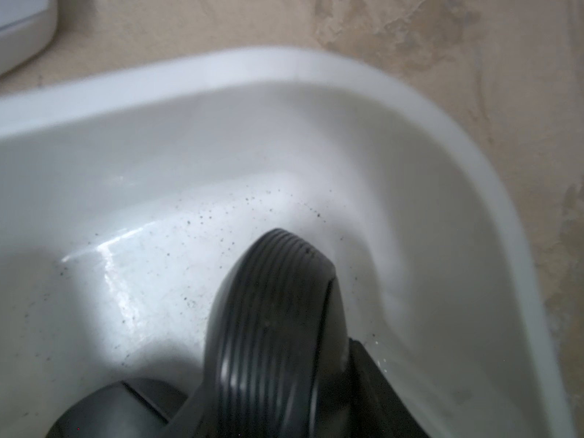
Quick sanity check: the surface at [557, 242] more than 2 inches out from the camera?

yes

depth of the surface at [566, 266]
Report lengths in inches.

5.1 inches

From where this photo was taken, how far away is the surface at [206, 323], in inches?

4.3 inches

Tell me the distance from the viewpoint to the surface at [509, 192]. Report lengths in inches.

4.9 inches

